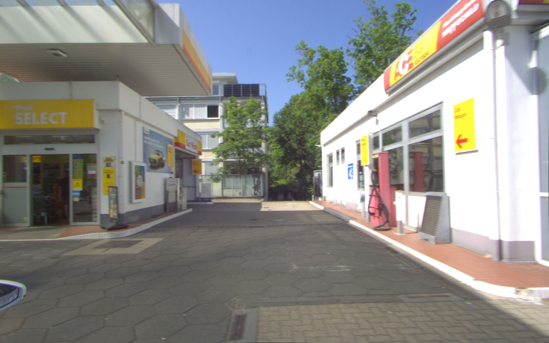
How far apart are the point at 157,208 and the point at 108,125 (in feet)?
13.5

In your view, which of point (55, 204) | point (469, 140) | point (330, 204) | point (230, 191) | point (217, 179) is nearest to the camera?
point (469, 140)

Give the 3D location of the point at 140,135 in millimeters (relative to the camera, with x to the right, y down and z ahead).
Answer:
(-4838, -1411, 10098)

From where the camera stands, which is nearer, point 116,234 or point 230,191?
point 116,234

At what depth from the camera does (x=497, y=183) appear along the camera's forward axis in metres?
4.42

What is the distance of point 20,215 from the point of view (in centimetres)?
848

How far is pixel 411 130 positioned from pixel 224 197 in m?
18.5

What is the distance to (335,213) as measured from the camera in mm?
11553

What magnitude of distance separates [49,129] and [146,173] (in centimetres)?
317

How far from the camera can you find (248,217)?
11.9m

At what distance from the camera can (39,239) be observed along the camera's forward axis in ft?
24.0

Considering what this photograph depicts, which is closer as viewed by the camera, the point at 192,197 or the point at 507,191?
the point at 507,191

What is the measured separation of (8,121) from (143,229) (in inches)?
193

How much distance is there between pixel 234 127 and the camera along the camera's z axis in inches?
917

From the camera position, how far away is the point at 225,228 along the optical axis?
8.94 metres

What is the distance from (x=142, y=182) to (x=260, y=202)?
11230mm

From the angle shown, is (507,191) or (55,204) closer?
(507,191)

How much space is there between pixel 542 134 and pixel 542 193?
0.85 metres

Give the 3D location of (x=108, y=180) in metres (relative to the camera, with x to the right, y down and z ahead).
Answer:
(-5.06, 0.10, 8.54)

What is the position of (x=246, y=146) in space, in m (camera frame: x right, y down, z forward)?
(-2.25, -2.33, 22.62)

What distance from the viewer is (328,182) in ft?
59.8

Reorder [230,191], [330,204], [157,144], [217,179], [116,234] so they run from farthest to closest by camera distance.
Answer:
[230,191] > [217,179] > [330,204] > [157,144] > [116,234]

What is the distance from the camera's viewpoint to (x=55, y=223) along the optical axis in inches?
363
